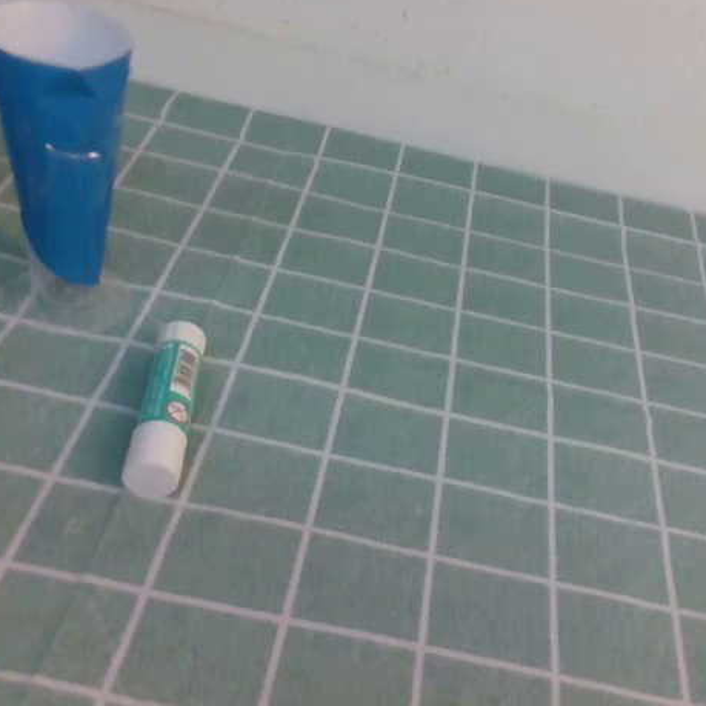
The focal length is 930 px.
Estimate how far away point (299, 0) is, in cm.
55.3
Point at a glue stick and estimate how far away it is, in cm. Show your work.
Position in the image: (156, 452)
Endpoints: (141, 403), (190, 415)
Size in pixels = sqrt((190 - 141)**2 + (415 - 403)**2) = 50 px
True size ~ 1.9 cm
Distance = focal length * true size / size in pixels = 930 * 1.9 / 50 = 35.3 cm
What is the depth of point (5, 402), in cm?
37.0
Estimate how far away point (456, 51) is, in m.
0.57
